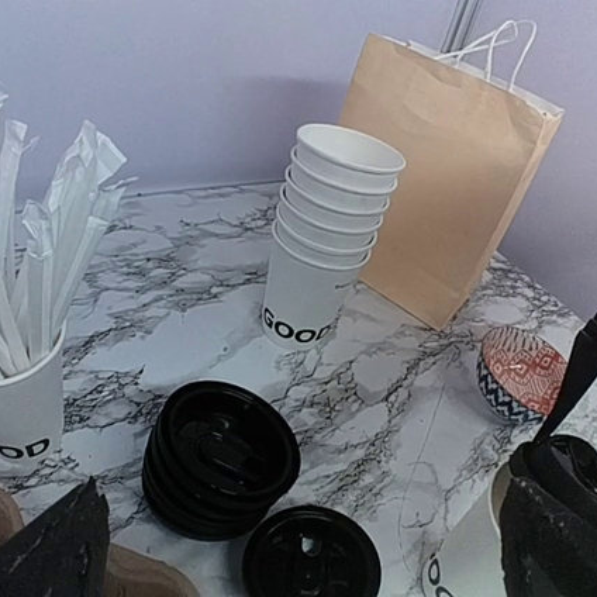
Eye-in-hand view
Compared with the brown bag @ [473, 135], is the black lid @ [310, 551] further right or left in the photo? left
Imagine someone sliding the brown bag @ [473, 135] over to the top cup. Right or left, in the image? left
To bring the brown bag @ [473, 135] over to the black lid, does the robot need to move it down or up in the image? down
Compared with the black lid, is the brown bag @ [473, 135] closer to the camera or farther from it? farther
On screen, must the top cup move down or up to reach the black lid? down
